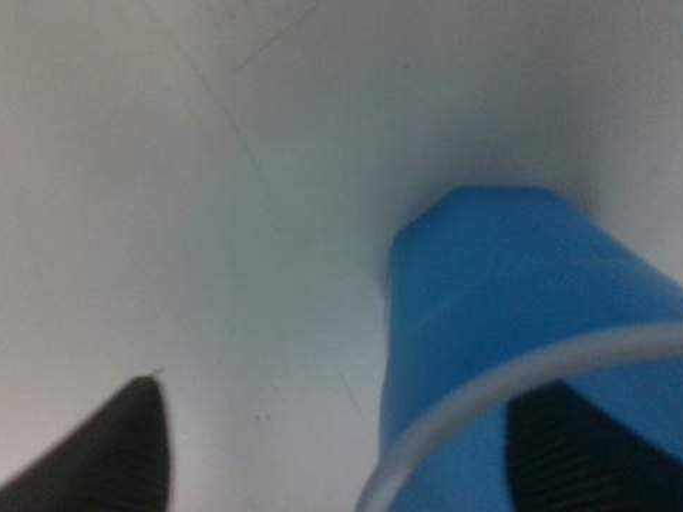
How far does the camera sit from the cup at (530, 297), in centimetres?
12.6 centimeters
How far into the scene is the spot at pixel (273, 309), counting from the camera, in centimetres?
14.9 centimeters
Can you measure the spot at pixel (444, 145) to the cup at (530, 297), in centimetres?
3.5 centimeters
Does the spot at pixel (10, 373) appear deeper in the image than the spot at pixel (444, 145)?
yes
